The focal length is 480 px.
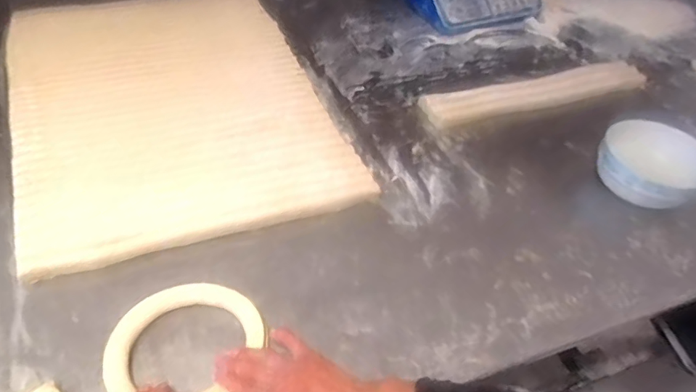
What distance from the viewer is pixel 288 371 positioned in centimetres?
46.0

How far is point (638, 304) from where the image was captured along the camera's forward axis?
62.8 cm

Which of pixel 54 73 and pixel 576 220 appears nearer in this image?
pixel 576 220

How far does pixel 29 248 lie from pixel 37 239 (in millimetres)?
15

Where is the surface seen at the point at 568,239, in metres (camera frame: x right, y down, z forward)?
(0.307, 0.062, 0.698)

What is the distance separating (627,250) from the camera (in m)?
0.692

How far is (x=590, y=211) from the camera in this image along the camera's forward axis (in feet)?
2.463

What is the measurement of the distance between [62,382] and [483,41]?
982 millimetres

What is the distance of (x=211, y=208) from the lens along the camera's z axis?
64.7 centimetres

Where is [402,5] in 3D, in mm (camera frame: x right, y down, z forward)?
(122, -431, 1120)

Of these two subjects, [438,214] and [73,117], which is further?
[73,117]

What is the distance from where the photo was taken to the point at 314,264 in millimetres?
605

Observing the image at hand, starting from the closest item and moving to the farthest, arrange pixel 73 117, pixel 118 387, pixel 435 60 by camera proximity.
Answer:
pixel 118 387 → pixel 73 117 → pixel 435 60

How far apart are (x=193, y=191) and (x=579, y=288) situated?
0.528m

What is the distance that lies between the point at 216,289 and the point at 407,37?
0.721m

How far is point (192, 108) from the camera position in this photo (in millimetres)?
803

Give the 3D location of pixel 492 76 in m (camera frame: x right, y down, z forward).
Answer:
(0.281, -0.234, 0.978)

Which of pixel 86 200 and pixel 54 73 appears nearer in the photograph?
pixel 86 200

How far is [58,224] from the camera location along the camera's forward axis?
59.7 centimetres

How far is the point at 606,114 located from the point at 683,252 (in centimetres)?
30.6

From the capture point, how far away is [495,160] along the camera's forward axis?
79.3 centimetres

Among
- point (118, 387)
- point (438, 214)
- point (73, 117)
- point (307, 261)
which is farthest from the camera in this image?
point (73, 117)

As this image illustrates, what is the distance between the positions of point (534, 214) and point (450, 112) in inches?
9.15
